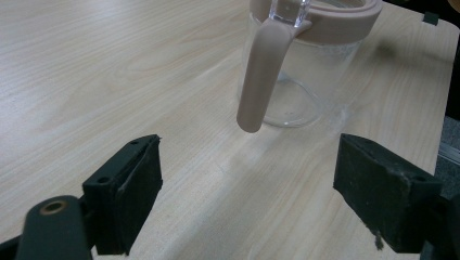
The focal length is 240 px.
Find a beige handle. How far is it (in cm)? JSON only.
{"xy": [275, 35], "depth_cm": 11.4}
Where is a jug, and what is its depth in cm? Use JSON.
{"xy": [307, 33], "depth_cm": 12.8}
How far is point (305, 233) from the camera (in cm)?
14.0
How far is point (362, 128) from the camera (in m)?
0.204
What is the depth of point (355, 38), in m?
0.134
